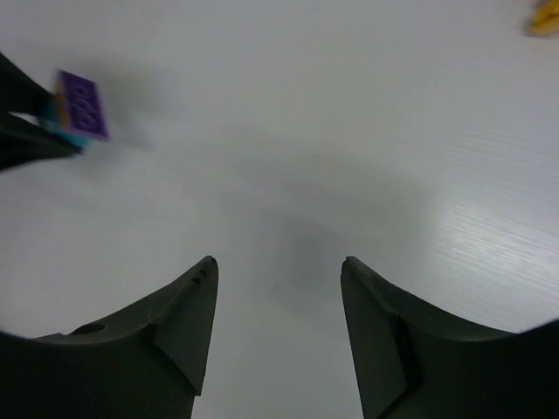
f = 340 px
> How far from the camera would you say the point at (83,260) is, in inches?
~16 inches
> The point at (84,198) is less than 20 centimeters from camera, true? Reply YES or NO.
NO
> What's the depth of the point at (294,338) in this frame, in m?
~0.31 meters
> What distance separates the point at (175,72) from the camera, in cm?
~36 centimeters
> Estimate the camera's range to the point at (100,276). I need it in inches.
~15 inches
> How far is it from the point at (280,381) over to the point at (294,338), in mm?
~43 millimeters
